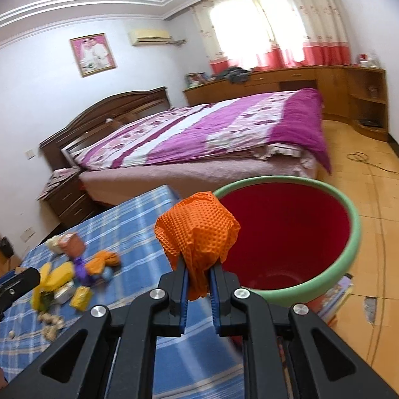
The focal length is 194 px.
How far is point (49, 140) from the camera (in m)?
1.527
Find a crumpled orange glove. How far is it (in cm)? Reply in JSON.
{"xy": [196, 231], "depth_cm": 10.6}
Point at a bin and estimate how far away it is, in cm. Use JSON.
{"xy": [351, 238], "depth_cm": 16.6}
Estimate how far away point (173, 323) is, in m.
0.065
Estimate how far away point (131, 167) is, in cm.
115.8
